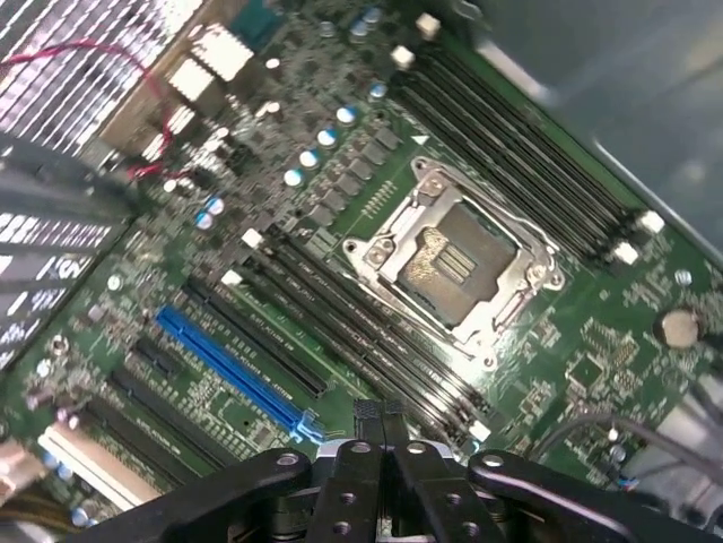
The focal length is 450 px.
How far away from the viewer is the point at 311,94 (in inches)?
9.05

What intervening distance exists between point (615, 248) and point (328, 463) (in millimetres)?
186

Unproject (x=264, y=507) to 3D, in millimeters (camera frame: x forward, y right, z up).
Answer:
(93, -20, -48)

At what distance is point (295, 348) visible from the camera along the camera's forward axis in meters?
0.234

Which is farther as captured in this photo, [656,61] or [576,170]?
[576,170]

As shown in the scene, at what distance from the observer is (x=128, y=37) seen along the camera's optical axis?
24.5 cm

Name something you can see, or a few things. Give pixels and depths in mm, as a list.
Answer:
- motherboard (373, 181): 232 mm
- empty CPU socket (452, 255): 231 mm

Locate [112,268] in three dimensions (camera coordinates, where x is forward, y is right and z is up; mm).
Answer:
(230, -129, 4)

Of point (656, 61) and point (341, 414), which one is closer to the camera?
point (656, 61)

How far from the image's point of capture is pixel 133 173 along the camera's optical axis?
223 millimetres

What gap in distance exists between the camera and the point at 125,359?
0.232 meters

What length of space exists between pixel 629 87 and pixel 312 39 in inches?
5.95

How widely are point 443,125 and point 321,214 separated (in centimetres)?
7.8

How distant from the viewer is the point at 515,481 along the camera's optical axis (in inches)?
3.67

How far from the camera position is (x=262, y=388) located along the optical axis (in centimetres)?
22.6

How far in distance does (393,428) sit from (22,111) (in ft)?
0.835

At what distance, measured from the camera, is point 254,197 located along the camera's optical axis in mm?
230
